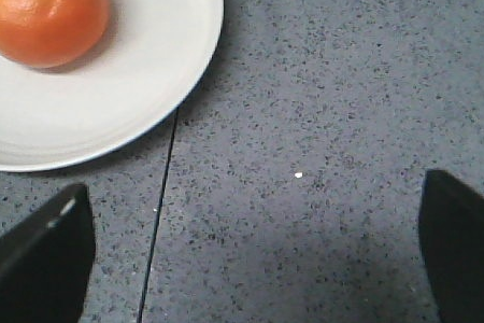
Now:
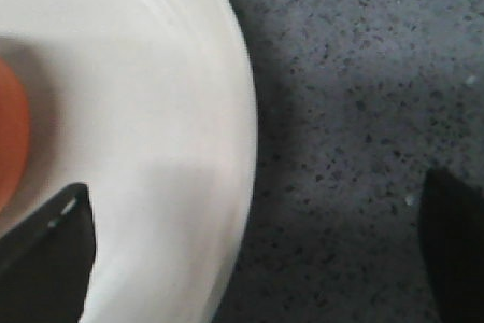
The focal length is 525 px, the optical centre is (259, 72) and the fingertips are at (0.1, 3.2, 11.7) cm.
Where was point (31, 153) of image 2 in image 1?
[107, 28]
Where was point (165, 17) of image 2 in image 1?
out of view
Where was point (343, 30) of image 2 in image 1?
out of view
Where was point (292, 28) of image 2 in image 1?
out of view
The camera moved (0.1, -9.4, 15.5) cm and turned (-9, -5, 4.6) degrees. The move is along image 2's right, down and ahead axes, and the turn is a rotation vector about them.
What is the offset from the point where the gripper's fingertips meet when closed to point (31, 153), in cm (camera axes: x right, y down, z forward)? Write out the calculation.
Same point in image 1: (107, 28)
Lens distortion: small
With the camera's turn undone = (107, 28) rotated by (9, 5, -4.6) degrees = (146, -44)
Shift in y = -44 − 153 = -197 px
Pixels from centre = -44 − 72 = -116 px
Depth = (focal length × move down − pixels from centre × move ahead) / shift = (525 × (-9.4) − (-116) × 15.5) / (-197) = (-4935 − (-1798)) / (-197) = -3137 / (-197) = 15.9 cm
Right of the camera = (x − centre x) × depth / focal length = (31 − 259) × 15.9 / 525 = -6.9 cm
Down from the camera = (y − centre y) × depth / focal length = (153 − 72) × 15.9 / 525 = 2.5 cm
From the fingertips = (right, down, depth) − fingertips = (-6.9, 2.5, 15.9) − (0.1, 3.2, 11.7) = (-7.0, -0.7, 4.2) cm
Between the fingers? no
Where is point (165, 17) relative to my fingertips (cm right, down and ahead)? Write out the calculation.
Same point in image 1: out of view, so can't triangulate
Estimated depth ≈ 17.5 cm
Right of the camera = (x − centre x) × depth / focal length = (165 − 259) × 17.5 / 525 = -3.1 cm
Down from the camera = (y − centre y) × depth / focal length = (17 − 72) × 17.5 / 525 = -1.8 cm
From the fingertips = (right, down, depth) − fingertips = (-3.1, -1.8, 17.5) − (0.1, 3.2, 11.7) = (-3.2, -5.0, 5.8) cm
Between the fingers? no
